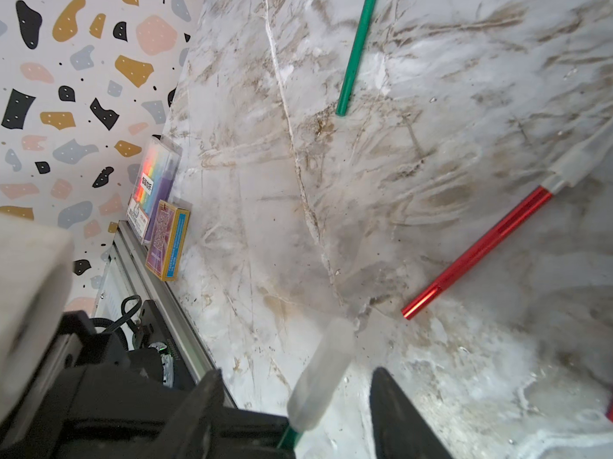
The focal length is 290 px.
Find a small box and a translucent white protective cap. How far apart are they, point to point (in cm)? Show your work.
Small box: pixel (171, 217), depth ≈ 37.6 cm
Translucent white protective cap: pixel (581, 158), depth ≈ 13.0 cm
Offset across the image ≈ 29.0 cm
Depth offset = 37.6 - 13.0 = 24.6 cm
Distance = √(offset across the image² + depth offset²) = √(29.0² + 24.6²) = 38.0 cm
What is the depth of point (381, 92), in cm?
21.2
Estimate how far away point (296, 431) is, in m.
0.107
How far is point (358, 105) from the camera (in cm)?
22.4
